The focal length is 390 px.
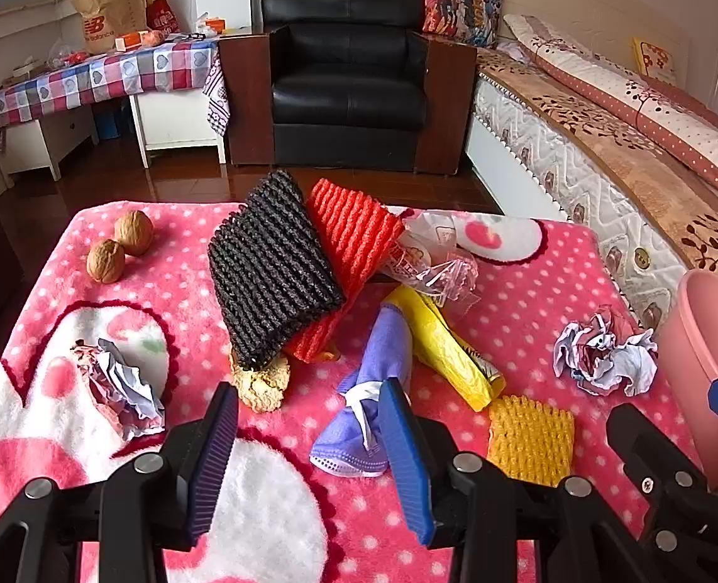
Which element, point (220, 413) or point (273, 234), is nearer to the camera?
point (220, 413)

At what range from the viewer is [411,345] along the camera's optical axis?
0.731 ft

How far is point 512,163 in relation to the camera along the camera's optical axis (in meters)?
1.070

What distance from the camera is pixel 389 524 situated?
0.168 metres

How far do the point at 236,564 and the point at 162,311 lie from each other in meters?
0.179

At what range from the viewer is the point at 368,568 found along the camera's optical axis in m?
0.149

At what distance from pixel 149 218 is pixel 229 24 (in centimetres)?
176.8

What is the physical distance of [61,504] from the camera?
5.5 cm

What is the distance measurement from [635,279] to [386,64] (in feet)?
4.534

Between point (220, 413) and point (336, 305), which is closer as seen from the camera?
point (220, 413)

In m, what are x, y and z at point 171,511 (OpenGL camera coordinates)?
(-0.036, -0.045, -0.062)

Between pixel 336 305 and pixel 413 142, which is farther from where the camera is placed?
pixel 413 142

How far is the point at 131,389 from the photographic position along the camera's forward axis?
17.8 centimetres

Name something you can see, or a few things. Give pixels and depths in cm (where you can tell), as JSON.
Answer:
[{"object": "brown crumbly scrap", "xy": [261, 379], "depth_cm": 20.9}, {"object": "rolled purple face mask", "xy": [369, 398]}, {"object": "yellow wrapper", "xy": [444, 348], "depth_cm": 22.1}, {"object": "pink dotted blanket", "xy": [369, 568], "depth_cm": 15.0}]

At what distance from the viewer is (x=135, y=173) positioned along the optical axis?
142.7 cm

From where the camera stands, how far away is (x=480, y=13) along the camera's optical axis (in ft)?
4.510

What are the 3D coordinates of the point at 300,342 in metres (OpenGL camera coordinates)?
(-0.032, -0.028, -0.207)

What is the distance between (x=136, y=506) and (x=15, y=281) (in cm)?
125.4
